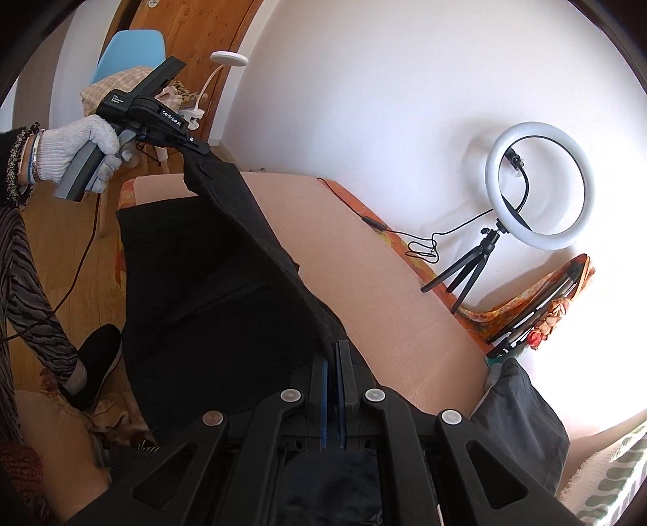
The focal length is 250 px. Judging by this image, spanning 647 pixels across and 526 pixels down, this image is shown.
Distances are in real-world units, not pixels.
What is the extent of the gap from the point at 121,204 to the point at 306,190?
0.447 m

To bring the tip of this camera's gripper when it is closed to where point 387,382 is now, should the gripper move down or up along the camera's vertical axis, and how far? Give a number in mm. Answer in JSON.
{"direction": "down", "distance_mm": 100}

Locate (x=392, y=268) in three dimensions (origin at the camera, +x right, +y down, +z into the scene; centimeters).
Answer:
(14.1, -2.6, 51.6)

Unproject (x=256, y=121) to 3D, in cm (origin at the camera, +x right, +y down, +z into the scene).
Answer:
(-35.7, -82.5, 107.0)

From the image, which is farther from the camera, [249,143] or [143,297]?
[249,143]

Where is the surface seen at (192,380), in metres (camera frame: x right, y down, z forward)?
(-0.130, 0.097, 0.204)

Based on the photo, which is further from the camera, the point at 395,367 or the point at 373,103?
the point at 373,103

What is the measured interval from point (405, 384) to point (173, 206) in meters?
0.462

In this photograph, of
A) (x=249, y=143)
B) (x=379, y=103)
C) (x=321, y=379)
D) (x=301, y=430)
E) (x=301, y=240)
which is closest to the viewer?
(x=301, y=430)

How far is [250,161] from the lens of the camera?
116.2 centimetres

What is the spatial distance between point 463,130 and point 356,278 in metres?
0.464

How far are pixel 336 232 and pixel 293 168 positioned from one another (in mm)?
553

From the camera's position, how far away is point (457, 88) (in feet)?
1.397

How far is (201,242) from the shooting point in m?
0.328

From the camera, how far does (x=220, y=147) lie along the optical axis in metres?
1.382

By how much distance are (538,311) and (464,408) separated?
0.820 feet

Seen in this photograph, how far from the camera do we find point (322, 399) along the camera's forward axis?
3.02 inches

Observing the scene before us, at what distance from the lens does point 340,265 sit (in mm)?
445

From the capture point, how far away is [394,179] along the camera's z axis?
63.7cm

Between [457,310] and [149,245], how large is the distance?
2.004ft

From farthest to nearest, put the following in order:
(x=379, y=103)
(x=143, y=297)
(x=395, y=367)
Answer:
(x=379, y=103)
(x=395, y=367)
(x=143, y=297)

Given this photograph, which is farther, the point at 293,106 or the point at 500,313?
the point at 293,106

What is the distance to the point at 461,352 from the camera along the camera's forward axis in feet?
1.376

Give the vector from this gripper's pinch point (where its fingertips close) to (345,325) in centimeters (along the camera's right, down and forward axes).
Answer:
(2.8, 2.7, 21.8)

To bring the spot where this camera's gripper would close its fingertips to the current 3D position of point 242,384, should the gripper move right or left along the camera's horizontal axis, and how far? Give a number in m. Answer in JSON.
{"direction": "left", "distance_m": 0.084}

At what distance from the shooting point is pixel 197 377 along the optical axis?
208mm

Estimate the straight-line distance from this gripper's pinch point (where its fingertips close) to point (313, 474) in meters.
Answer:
0.168
